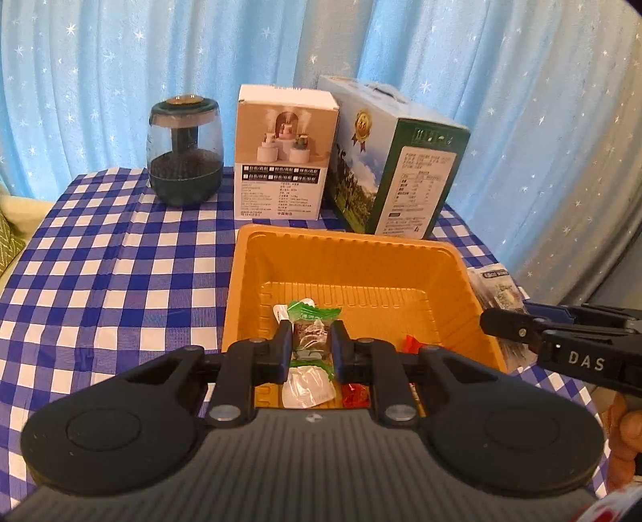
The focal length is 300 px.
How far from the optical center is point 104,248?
35.0 centimetres

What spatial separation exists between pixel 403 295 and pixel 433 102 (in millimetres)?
463

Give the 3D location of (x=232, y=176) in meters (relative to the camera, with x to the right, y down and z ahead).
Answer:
(-0.154, -0.147, 0.545)

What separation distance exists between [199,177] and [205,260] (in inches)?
5.28

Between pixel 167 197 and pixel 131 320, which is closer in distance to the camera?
pixel 131 320

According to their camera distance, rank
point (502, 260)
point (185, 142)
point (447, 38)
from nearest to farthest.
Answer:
1. point (185, 142)
2. point (447, 38)
3. point (502, 260)

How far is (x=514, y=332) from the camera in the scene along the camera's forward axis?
152 mm

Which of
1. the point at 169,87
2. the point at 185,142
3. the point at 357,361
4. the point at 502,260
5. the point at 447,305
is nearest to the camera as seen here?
the point at 357,361

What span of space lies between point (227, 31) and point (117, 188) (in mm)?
401

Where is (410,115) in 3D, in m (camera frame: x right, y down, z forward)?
(0.115, -0.162, 0.312)

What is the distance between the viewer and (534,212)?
2.535 ft

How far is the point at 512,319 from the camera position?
0.157 metres

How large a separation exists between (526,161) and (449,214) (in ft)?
1.237

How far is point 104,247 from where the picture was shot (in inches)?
13.88

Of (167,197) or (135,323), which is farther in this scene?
(167,197)

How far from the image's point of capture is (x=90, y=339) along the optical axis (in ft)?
0.827

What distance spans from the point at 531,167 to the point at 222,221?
2.670 ft

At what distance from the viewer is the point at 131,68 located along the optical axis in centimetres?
53.0

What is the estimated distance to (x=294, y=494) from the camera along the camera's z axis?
0.038 metres

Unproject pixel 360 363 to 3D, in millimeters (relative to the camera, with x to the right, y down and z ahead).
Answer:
(16, 36, 93)

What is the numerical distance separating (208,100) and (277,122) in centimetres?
13.6

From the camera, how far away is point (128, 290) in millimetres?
312

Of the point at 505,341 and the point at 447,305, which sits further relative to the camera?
the point at 447,305
